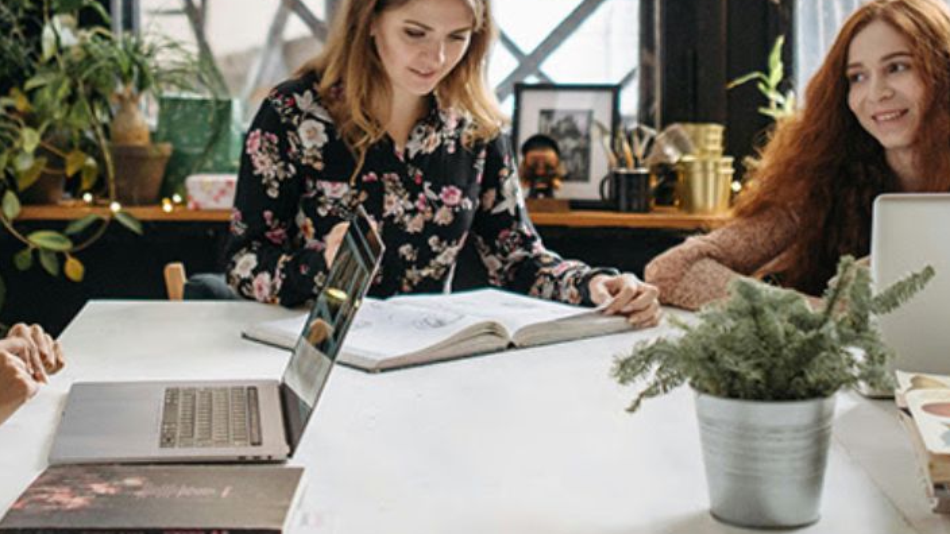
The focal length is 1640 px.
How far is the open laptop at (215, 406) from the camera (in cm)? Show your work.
Edges: (47, 462), (376, 268)
Actual size ≈ 38.9 cm
Size in the image = sqrt((376 - 47)^2 + (462 - 268)^2) = 382 px
Depth = focal length * actual size / size in the image = 1640 * 38.9 / 382 = 167.0 cm
